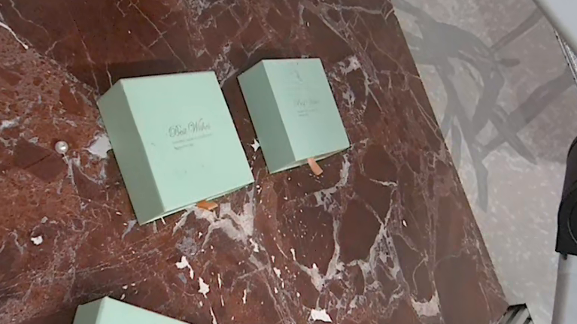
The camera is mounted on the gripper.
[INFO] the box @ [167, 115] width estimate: 0.09 metres
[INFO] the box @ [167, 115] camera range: 0.36 metres
